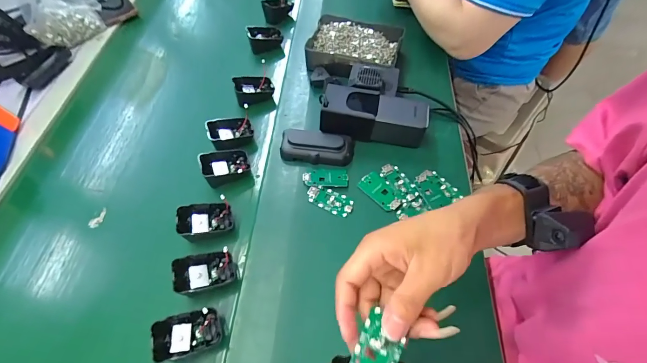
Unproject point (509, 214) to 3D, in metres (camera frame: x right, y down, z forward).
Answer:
(0.169, 0.030, 0.302)

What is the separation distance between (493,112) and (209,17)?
704mm

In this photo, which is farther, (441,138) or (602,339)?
(441,138)

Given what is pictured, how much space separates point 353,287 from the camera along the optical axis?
25.7 cm

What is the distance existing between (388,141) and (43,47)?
771 mm

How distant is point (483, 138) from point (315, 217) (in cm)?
58.6

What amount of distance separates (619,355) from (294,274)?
0.983ft

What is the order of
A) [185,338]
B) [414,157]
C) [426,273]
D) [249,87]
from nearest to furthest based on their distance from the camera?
[426,273], [185,338], [414,157], [249,87]

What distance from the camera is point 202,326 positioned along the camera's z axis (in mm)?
370

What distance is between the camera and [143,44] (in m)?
0.773

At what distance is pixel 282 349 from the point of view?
1.193ft

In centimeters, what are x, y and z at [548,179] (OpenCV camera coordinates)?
(22.4, -0.2, 33.1)

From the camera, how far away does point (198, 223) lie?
438 mm

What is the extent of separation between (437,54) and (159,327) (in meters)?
0.640

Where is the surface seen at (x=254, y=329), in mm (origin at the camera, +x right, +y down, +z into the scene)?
(-78, 168, 371)

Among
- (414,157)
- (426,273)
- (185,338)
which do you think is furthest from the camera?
(414,157)

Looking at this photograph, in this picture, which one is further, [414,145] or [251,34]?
[251,34]

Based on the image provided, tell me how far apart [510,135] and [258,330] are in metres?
0.816

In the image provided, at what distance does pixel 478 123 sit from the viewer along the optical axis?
0.775 meters

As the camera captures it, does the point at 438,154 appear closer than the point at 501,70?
Yes

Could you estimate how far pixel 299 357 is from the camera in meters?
0.362

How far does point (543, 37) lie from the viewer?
642 millimetres

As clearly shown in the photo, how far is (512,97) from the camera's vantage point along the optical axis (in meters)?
0.744
